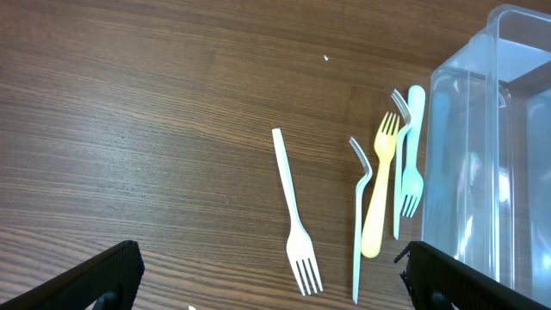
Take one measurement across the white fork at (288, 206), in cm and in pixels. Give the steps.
Actual span: about 15.3 cm
Endpoints: (273, 145), (310, 292)
Span in pixels = sqrt((310 - 273)^2 + (292 - 145)^2) = 152 px
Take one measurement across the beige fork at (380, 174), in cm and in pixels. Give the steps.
Actual span: about 16.6 cm
Endpoints: (368, 256), (389, 113)
Span in pixels = sqrt((389 - 368)^2 + (256 - 113)^2) = 145 px
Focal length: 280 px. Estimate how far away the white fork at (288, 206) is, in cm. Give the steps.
Distance from the camera = focal length * actual span / span in pixels = 280 * 15.3 / 152 = 28.2 cm
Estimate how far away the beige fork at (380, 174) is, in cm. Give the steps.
Distance from the camera = focal length * actual span / span in pixels = 280 * 16.6 / 145 = 32.1 cm
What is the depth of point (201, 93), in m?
0.304
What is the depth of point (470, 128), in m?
0.271
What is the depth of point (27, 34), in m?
0.292
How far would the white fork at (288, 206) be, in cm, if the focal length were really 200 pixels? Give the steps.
Distance from the camera = focal length * actual span / span in pixels = 200 * 15.3 / 152 = 20.1 cm
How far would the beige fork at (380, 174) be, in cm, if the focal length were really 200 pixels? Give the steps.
Distance from the camera = focal length * actual span / span in pixels = 200 * 16.6 / 145 = 22.9 cm
